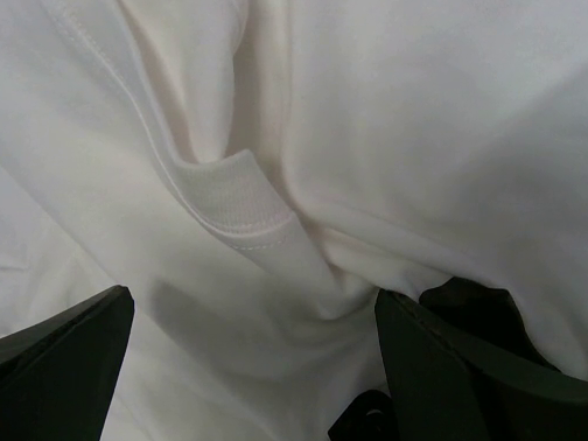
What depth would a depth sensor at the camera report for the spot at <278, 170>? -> 6 in
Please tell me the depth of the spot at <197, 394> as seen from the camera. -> 7 in
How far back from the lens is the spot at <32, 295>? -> 8 in
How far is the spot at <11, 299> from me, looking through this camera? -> 8 in
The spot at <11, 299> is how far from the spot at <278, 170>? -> 6 in
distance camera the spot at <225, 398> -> 7 in
